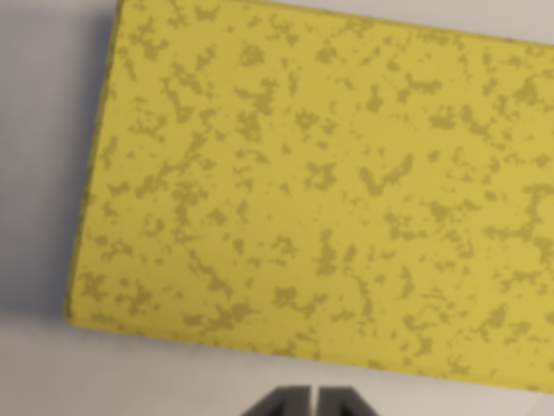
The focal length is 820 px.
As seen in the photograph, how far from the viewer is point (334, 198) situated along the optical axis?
0.504ft

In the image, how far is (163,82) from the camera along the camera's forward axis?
0.16 m

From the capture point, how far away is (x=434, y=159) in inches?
6.03

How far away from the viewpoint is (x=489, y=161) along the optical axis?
152 millimetres

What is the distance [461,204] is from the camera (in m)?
0.15

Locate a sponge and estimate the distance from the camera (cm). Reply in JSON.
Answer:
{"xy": [357, 192], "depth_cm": 15.3}

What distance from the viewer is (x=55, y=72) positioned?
0.19m
